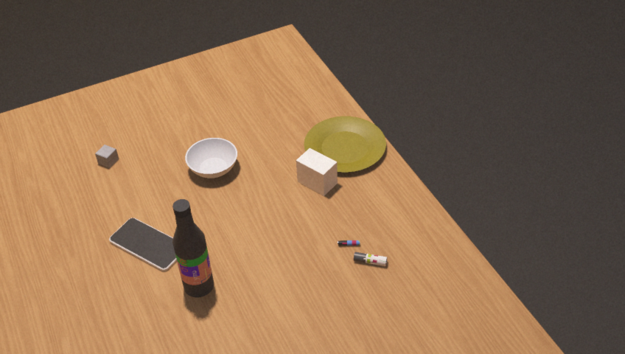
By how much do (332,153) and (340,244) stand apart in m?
0.270

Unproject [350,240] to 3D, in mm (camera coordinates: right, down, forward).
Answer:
(77, 129, 1634)

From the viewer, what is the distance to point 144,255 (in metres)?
1.628

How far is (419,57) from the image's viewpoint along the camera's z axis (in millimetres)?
3150

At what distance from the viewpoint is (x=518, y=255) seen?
244.2 centimetres

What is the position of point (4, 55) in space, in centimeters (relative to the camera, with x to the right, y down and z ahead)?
(-124.2, -48.9, 325.1)

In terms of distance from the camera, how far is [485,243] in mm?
2481

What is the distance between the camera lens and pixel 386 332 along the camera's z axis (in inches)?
58.66

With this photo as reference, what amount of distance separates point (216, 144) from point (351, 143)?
12.10 inches

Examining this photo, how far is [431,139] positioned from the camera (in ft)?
9.239

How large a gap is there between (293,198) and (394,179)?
22.6cm

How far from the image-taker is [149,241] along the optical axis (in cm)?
165.4

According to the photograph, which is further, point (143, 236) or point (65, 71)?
point (65, 71)

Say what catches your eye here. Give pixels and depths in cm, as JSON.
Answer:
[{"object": "bowl", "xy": [211, 157], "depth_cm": 182.8}, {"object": "cube", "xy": [107, 156], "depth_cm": 179.9}]

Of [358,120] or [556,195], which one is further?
[556,195]

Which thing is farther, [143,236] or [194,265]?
[143,236]

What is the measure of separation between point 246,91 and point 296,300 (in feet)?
2.137

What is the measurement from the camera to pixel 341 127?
1880 mm
